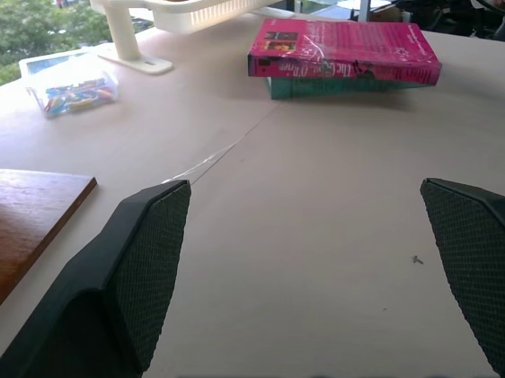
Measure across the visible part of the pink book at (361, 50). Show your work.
Physical size ≈ 23.0 cm
Opposite edges: (252, 46), (434, 54)
Size in the image = sqrt((434 - 252)^2 + (54 - 46)^2) = 182 px
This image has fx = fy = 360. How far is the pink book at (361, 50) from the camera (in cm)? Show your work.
Depth = focal length * physical size / size in the image = 360 * 23.0 / 182 = 45.5 cm
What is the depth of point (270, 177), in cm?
32.3
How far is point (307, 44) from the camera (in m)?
0.458
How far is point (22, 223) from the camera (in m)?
0.269
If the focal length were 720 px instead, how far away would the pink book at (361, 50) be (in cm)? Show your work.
Depth = focal length * physical size / size in the image = 720 * 23.0 / 182 = 91.0 cm
